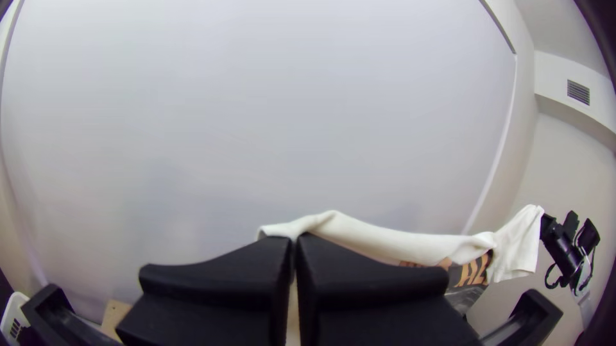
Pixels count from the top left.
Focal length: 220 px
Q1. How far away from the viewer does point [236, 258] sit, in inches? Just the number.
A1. 2.4

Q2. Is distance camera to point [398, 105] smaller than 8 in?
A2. no

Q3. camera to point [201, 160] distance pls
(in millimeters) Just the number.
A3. 397

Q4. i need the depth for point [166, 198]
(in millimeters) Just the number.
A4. 406

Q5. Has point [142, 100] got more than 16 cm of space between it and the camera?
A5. yes

